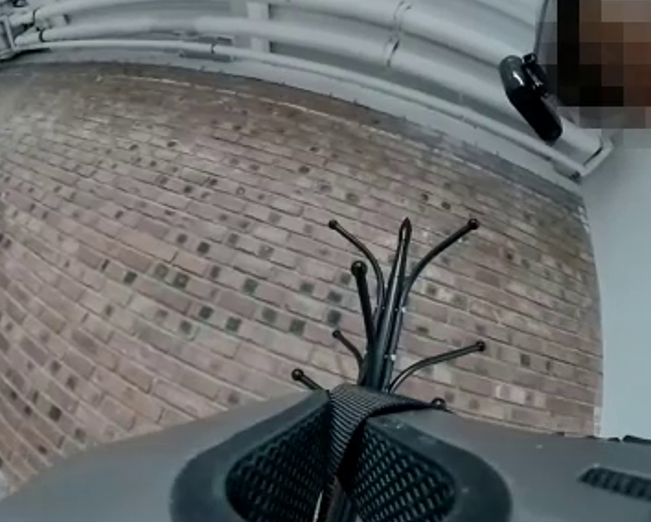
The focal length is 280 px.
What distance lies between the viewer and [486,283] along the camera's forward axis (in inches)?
33.85

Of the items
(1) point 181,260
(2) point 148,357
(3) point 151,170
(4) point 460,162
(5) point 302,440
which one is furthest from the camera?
(4) point 460,162

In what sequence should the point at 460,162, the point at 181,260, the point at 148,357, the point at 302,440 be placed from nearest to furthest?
1. the point at 302,440
2. the point at 148,357
3. the point at 181,260
4. the point at 460,162

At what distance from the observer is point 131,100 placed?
111.6 centimetres

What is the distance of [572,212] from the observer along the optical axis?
42.83 inches

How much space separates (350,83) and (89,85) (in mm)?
1535

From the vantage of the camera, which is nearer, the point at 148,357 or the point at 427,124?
the point at 148,357

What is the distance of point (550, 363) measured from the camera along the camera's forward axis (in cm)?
75.5

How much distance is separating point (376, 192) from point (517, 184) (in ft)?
2.373

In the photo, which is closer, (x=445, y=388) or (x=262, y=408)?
(x=262, y=408)

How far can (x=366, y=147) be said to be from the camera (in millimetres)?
1078

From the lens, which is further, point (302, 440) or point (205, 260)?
point (205, 260)

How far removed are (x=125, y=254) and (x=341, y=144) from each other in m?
0.885

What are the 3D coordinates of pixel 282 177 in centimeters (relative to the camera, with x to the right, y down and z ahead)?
(-15.5, -30.1, 96.4)

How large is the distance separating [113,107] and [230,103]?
638 mm

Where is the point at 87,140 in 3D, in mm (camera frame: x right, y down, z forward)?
(-1088, -548, 977)

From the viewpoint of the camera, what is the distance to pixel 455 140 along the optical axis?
46.52 inches

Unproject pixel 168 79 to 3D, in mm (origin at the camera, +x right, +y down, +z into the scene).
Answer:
(-841, -967, 1209)

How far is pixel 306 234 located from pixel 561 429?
3.500 feet

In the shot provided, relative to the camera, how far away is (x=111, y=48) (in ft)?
4.212

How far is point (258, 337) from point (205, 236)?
36.4 cm

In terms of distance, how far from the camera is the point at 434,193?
1009 mm

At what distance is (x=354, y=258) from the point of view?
0.851m
